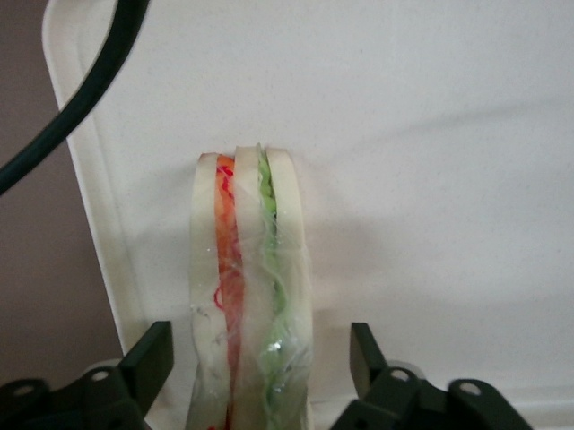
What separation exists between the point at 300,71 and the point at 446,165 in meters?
0.086

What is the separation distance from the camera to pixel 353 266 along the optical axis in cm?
18.7

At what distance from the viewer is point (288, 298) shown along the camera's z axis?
5.77 inches

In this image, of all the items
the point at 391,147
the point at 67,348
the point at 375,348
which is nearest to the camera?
the point at 375,348

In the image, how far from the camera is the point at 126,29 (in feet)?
0.374

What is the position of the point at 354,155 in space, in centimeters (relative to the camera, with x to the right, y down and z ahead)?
(3.3, -3.3, 17.7)

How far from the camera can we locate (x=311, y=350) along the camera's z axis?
147 mm

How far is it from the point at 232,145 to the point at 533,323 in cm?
18.4

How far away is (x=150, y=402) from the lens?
0.127 meters

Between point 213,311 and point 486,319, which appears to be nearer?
point 213,311

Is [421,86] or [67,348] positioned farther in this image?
[67,348]

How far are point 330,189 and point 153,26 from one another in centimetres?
12.3

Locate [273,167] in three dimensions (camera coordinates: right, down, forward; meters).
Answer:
(-0.008, -0.025, 0.168)

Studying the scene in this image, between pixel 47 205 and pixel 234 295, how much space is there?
0.139 m

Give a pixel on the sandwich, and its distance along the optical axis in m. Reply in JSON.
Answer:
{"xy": [252, 287], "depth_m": 0.149}

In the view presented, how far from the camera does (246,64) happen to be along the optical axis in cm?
17.5

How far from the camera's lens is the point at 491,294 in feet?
0.596

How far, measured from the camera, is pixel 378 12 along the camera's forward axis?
0.164m
